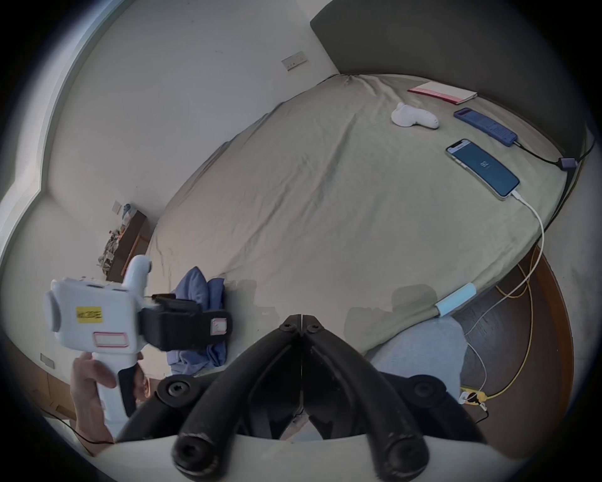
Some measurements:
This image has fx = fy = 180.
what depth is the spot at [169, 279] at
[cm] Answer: 54.4
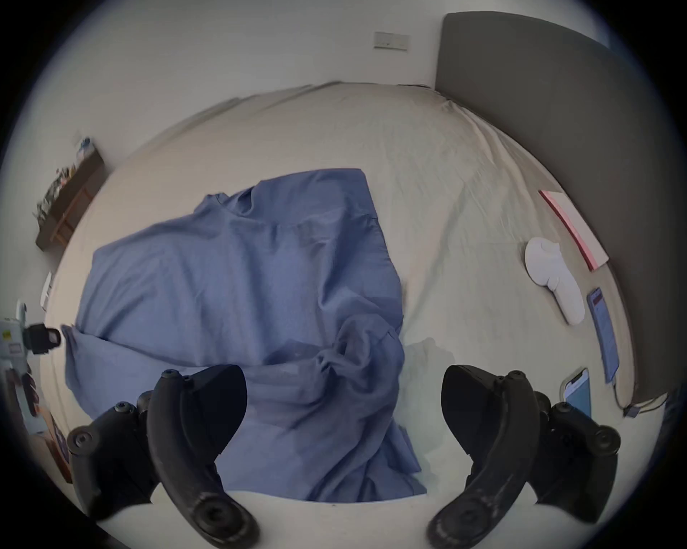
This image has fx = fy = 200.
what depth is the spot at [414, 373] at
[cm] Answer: 15.8
